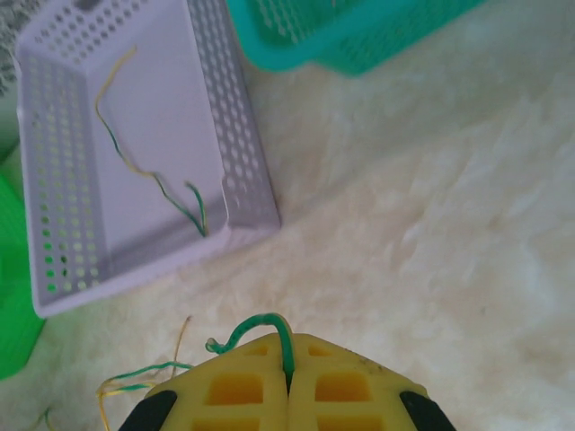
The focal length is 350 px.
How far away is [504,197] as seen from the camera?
23.0 centimetres

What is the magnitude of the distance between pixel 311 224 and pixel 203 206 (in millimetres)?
119

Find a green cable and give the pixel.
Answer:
(285, 340)

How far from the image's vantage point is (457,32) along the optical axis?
25.4cm

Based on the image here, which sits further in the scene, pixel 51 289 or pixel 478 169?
pixel 51 289

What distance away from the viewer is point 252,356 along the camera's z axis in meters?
0.08

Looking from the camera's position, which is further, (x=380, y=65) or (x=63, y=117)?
(x=63, y=117)

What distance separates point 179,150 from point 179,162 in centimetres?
1.3

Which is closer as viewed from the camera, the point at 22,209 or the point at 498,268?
the point at 498,268

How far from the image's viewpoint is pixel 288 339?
0.08 meters

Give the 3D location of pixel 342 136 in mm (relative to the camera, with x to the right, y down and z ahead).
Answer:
(45, -68, 290)

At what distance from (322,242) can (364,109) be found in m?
0.11

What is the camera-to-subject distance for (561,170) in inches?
8.51

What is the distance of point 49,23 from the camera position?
1.324 ft

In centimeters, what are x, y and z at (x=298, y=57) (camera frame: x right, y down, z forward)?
(0.6, -9.0, 19.4)

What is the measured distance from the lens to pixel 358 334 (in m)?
0.27

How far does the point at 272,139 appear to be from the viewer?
323mm

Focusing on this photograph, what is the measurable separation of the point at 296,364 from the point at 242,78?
0.32 meters
